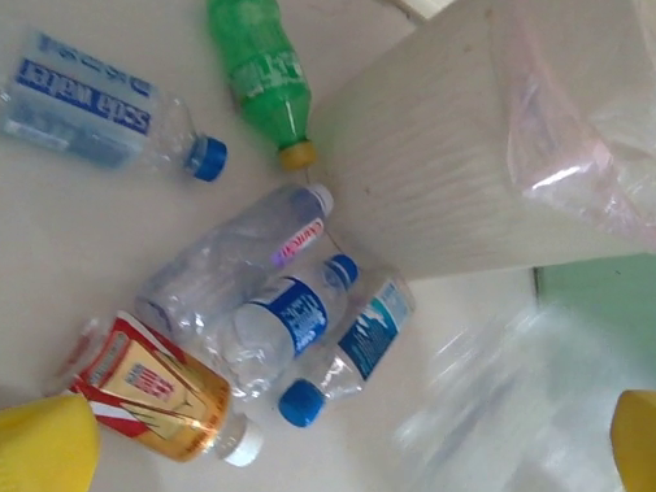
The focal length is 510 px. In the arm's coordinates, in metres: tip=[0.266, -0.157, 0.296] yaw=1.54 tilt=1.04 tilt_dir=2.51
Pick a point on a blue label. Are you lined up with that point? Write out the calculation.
Blue label: at (291, 301)
Where the gripper would land if it went straight down: (11, 415)
Gap right in the image ≈ 0.155 m
Gap up in the image ≈ 0.079 m
Image right, in the arm's axes = (cos(yaw), sin(yaw)) = (cos(1.54), sin(1.54)) = (0.031, 1.000)
Image up, in the arm's axes = (-sin(yaw), cos(yaw)) = (-1.000, 0.031)
Move = gap right × image right + gap up × image up = 0.155 × (0.031, 1.000) + 0.079 × (-1.000, 0.031) = (-0.074, 0.157) m
New position = tip + move = (0.266, -0.157) + (-0.074, 0.157) = (0.192, 0.000) m
Length of the move = √((-0.074)² + 0.157²) = 0.174 m
Lined up (within 0.02 m)? 0.174 ≥ 0.02, so no
